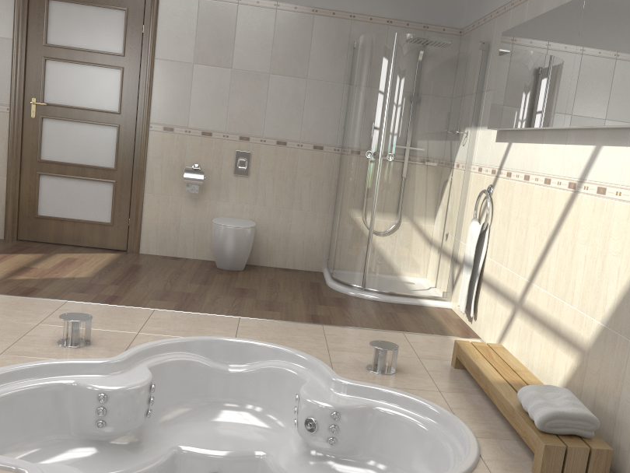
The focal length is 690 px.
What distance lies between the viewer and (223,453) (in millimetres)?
3249

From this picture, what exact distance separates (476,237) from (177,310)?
1915mm

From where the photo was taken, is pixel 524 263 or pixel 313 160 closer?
pixel 524 263

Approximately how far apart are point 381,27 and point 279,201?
163cm

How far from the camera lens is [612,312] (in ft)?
8.85

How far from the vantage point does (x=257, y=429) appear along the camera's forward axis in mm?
3510

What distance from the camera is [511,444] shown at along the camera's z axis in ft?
8.88

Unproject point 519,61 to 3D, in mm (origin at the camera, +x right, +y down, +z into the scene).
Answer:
(1165, -997, 3897)

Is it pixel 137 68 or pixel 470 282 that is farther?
pixel 137 68

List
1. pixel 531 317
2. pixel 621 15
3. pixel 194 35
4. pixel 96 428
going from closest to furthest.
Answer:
pixel 621 15
pixel 96 428
pixel 531 317
pixel 194 35

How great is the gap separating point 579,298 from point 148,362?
203 cm

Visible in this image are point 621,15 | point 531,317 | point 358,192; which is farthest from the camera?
point 358,192

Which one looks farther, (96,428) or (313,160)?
(313,160)

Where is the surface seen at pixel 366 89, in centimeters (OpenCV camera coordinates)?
(38, -107, 502)

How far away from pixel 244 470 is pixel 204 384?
1.72 ft

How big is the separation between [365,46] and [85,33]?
222cm

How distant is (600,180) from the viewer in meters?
2.93

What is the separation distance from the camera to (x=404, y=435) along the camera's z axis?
3.03 meters

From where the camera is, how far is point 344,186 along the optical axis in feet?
17.2

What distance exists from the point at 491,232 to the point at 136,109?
302 centimetres

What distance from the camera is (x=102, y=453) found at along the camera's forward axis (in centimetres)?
306

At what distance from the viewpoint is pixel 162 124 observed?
563cm

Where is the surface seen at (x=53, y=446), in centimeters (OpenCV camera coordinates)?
(-113, 90, 301)
